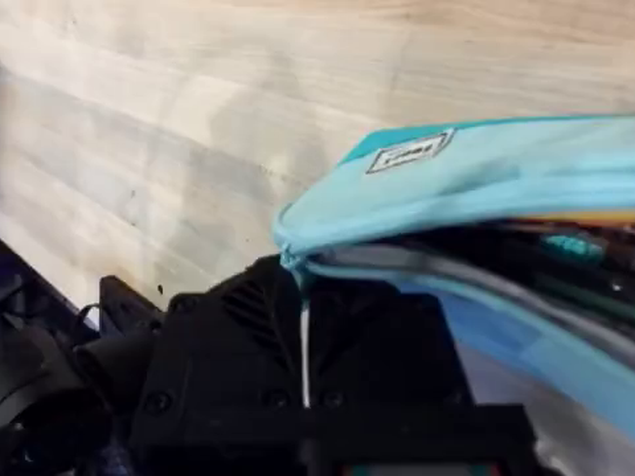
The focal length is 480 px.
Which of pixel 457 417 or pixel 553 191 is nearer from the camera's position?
pixel 457 417

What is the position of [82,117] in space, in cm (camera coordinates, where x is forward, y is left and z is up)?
(42.9, 21.3, 11.0)

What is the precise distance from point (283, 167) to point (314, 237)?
4.86 inches

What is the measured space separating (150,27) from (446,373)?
325mm

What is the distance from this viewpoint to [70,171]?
0.462m

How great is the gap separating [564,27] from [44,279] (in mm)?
569

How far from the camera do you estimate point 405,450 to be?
0.104 m

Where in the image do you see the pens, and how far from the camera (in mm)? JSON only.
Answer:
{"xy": [613, 284], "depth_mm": 183}

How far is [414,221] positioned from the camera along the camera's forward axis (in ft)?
0.540

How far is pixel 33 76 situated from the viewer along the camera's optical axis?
0.477m

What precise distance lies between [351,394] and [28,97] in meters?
0.518

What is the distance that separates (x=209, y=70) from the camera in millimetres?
314

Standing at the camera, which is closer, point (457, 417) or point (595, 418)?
point (457, 417)

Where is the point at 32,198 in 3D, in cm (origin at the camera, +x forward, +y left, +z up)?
(53.1, 32.0, 4.4)

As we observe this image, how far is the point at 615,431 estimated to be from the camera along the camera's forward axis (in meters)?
0.201

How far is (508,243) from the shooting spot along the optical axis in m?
0.189

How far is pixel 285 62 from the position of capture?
0.899ft

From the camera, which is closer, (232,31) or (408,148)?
(408,148)
